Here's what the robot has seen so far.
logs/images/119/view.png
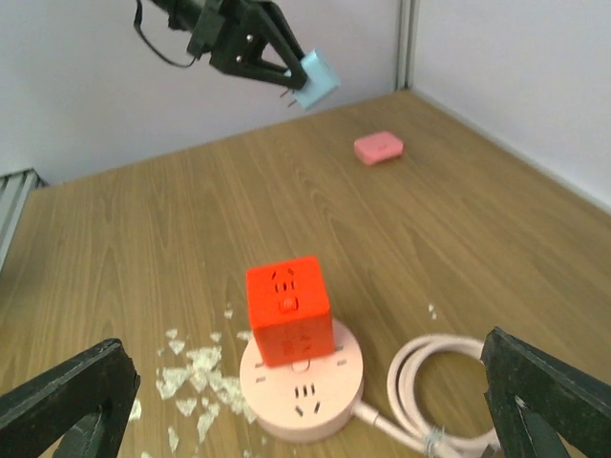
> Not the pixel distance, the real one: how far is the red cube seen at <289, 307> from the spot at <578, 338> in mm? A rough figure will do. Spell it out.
two hundred sixty-one millimetres
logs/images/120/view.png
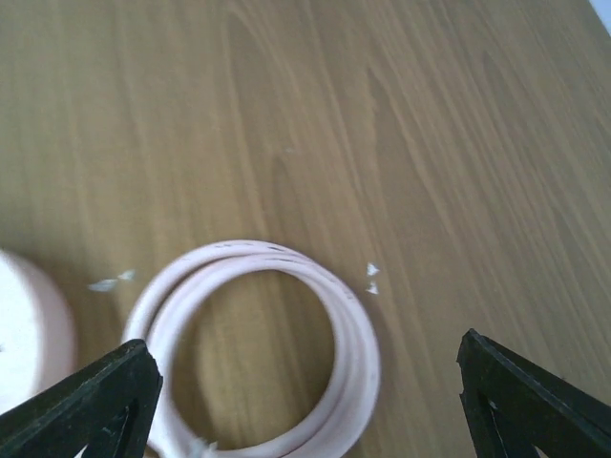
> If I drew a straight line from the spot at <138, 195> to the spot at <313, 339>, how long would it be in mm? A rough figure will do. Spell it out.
one hundred six millimetres
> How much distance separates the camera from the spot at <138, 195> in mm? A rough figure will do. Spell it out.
one hundred seventy-five millimetres
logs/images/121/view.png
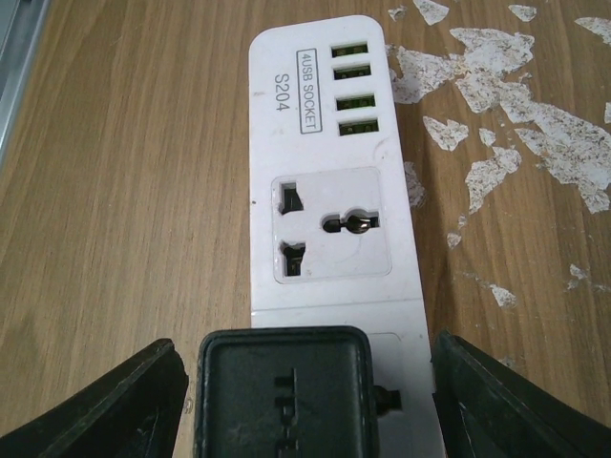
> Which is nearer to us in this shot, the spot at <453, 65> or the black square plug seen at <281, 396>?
the black square plug seen at <281, 396>
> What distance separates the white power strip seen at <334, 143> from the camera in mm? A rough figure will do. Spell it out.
one hundred nineteen millimetres
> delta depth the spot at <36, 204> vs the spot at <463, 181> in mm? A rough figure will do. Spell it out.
twenty-five millimetres
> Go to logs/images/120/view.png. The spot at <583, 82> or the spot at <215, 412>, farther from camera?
the spot at <583, 82>
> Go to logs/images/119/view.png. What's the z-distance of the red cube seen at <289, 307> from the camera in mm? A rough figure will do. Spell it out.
two hundred sixty-nine millimetres
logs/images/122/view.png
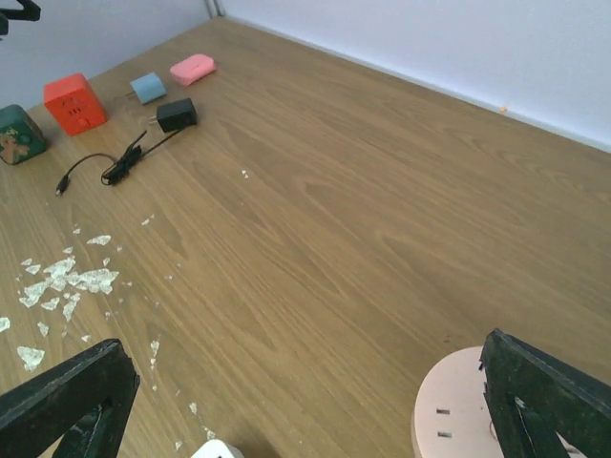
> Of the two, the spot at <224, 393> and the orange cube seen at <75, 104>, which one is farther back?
the orange cube seen at <75, 104>
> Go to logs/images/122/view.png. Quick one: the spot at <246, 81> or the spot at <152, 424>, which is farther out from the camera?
the spot at <246, 81>
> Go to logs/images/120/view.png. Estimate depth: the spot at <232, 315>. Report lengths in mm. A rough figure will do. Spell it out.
one hundred sixty-eight millimetres
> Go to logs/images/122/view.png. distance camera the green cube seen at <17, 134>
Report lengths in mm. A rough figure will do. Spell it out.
five hundred twelve millimetres
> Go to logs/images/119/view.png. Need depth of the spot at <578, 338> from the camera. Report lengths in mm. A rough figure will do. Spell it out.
three hundred twenty-four millimetres
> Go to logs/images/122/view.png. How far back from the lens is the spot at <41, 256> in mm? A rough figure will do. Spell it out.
four hundred six millimetres
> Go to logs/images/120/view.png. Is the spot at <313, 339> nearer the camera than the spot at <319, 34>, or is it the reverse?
the spot at <313, 339>
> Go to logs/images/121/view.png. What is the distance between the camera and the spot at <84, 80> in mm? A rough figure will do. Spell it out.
one hundred eighty-three millimetres
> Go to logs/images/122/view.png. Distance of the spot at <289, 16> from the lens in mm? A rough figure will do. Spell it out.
six hundred sixty-three millimetres
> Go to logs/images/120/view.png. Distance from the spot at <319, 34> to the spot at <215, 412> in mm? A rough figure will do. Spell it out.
two hundred fifteen millimetres
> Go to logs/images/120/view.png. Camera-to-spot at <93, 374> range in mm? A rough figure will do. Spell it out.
seventy-one millimetres
